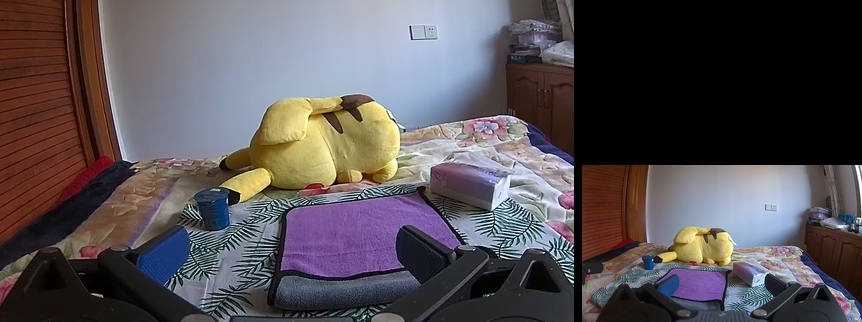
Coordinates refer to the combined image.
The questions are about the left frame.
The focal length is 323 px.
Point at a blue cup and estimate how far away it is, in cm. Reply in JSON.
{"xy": [212, 209], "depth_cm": 57.4}
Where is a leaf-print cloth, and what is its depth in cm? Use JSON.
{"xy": [239, 243], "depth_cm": 53.8}
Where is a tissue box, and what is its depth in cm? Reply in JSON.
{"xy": [469, 185], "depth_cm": 55.2}
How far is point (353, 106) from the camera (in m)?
0.810
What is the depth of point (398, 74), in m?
1.745
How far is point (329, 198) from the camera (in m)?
0.682
